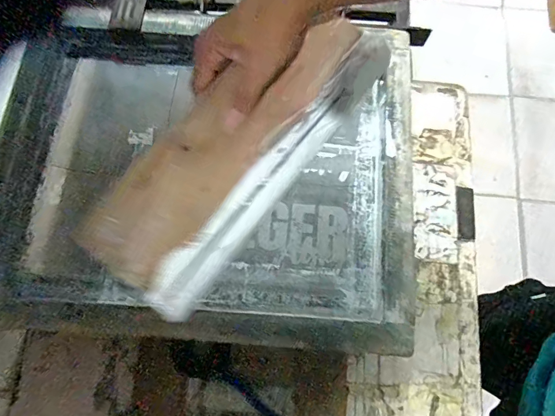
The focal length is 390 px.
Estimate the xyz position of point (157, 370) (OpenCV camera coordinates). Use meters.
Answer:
(-0.153, 0.206, 0.500)

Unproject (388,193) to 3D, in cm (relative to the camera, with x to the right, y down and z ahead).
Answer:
(14.8, -1.9, 52.7)

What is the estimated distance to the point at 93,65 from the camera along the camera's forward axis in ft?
1.999

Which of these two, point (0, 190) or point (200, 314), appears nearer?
point (200, 314)

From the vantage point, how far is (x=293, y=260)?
21.27 inches

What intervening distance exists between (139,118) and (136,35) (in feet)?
0.418

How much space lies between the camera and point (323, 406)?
51.7 centimetres

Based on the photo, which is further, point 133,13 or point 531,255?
point 531,255

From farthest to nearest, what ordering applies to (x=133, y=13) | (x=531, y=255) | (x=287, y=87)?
(x=531, y=255) > (x=133, y=13) > (x=287, y=87)

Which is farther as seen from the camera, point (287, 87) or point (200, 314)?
point (200, 314)

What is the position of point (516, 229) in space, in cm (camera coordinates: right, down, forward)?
(84.9, 7.7, 141.5)

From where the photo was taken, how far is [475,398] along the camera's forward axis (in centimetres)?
52.4

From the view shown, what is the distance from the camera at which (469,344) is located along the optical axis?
542mm

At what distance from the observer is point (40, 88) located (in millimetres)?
580

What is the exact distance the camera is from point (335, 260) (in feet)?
1.777

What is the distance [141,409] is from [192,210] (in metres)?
0.312

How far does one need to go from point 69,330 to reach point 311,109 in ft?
1.319

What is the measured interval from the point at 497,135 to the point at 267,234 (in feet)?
4.286

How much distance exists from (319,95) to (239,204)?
13.1 cm

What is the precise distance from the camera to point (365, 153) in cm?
58.8

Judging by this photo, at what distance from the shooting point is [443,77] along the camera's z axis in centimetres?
155.8

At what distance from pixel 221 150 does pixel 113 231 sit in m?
0.114

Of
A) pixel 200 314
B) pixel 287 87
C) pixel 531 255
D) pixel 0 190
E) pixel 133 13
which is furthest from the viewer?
pixel 531 255
